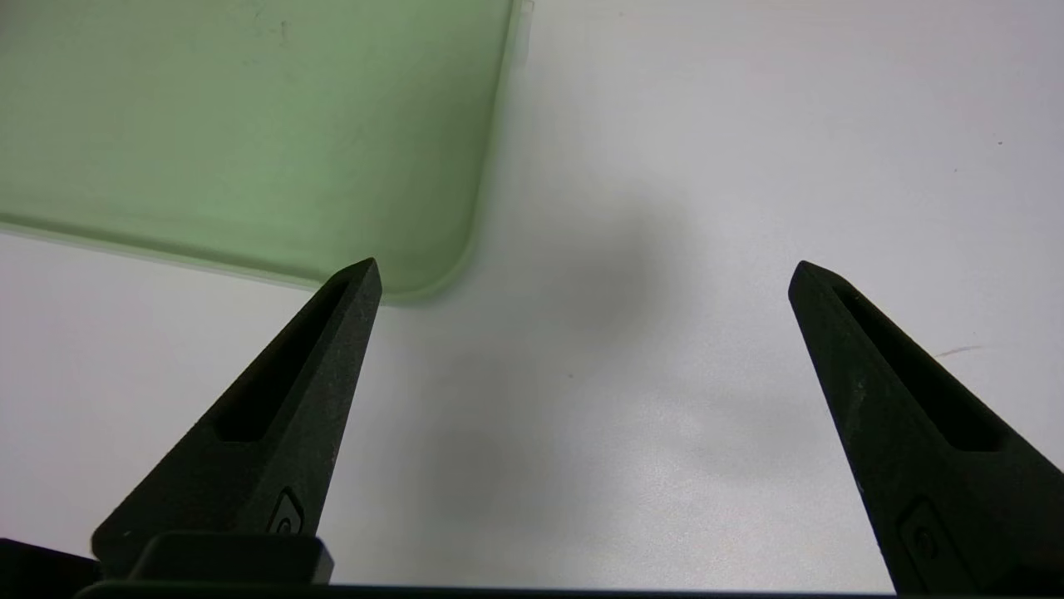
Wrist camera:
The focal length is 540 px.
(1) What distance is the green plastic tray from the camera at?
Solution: 24.2 cm
